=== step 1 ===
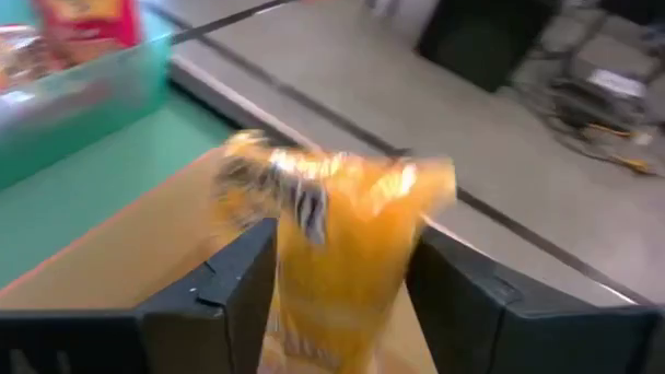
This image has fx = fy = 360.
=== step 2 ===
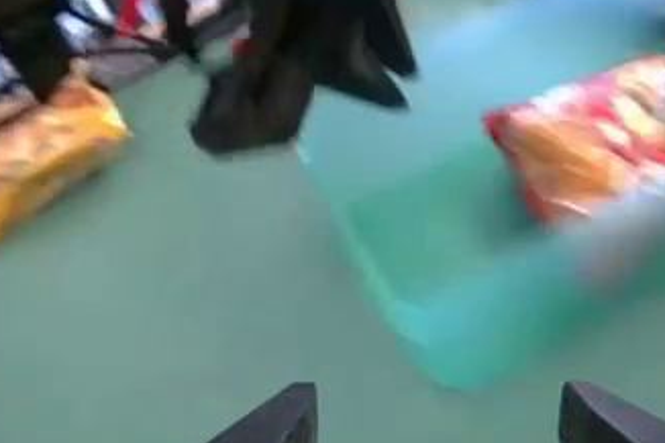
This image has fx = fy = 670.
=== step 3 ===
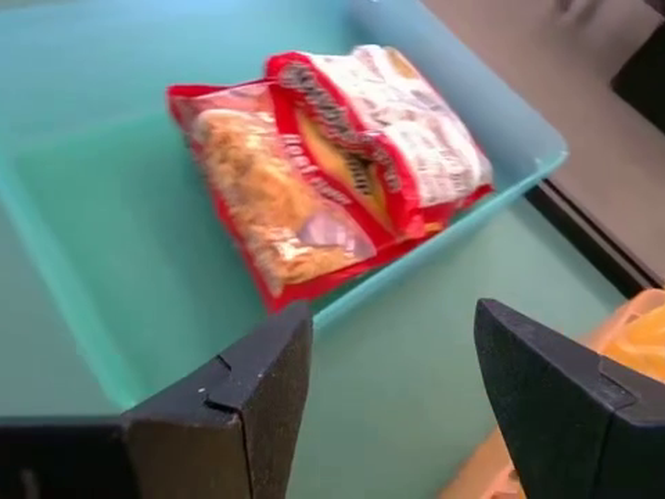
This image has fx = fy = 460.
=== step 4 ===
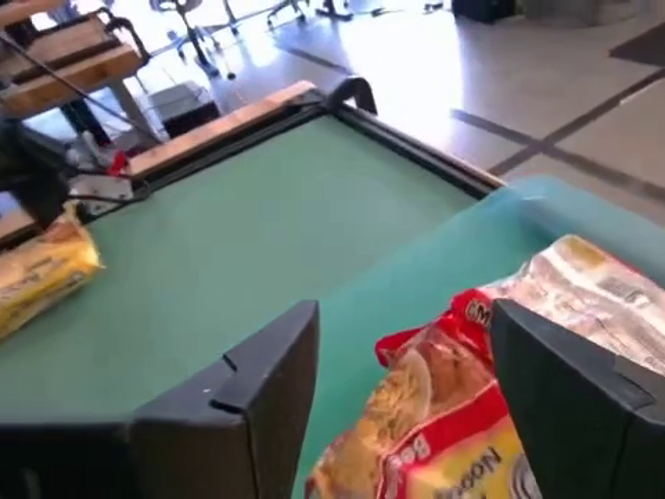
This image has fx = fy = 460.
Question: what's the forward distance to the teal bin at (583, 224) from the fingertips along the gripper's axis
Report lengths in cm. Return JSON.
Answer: {"estimate_cm": 22.1}

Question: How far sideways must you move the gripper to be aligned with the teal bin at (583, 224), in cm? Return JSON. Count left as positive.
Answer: {"left_cm": -14.3}

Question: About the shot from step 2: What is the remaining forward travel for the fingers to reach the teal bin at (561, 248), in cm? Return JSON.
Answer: {"estimate_cm": 15.6}

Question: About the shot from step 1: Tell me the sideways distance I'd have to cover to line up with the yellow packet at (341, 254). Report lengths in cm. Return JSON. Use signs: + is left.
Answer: {"left_cm": 0.4}

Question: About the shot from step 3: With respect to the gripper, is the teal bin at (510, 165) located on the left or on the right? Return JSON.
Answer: {"estimate": "right"}

